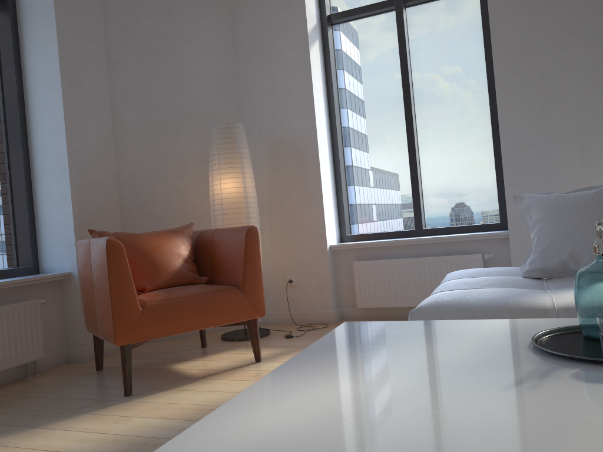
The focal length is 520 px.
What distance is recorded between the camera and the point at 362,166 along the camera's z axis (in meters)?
4.37

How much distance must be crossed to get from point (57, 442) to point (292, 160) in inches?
103

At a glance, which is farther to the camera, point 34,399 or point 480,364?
point 34,399

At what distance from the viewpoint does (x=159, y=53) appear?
13.2ft

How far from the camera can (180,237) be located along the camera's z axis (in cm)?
322

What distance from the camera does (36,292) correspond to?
332 cm

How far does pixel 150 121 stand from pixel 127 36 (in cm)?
66

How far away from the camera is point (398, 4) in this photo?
13.4ft

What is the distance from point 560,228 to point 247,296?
64.6 inches

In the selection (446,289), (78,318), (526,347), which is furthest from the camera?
(78,318)

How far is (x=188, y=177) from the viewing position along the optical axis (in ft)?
13.4

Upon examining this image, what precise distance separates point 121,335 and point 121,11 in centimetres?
260

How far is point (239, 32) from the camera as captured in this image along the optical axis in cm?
423

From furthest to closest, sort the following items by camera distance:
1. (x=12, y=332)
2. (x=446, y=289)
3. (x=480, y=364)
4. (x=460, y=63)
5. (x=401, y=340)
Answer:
(x=460, y=63) > (x=12, y=332) > (x=446, y=289) > (x=401, y=340) > (x=480, y=364)

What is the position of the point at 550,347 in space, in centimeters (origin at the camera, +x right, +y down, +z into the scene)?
(54, 26, 113)

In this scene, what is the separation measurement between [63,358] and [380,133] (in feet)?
9.47

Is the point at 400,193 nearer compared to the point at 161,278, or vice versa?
the point at 161,278

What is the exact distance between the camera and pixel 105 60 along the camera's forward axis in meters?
3.87

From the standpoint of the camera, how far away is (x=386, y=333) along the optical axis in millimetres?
1430

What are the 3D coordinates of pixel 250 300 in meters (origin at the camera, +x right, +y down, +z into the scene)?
(-0.29, 0.42, 2.97)

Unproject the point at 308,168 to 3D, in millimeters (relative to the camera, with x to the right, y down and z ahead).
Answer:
(57, -445, 4049)

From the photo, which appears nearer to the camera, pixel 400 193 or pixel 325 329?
pixel 325 329

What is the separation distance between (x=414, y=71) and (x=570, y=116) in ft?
4.19
